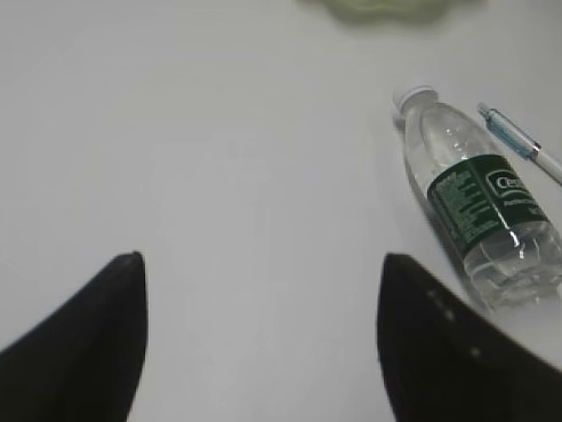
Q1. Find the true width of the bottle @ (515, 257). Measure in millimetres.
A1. 56 mm

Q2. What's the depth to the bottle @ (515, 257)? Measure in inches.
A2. The bottle @ (515, 257) sits about 13.2 in away.

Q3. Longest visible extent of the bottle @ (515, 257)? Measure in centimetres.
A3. Roughly 16.7 cm.

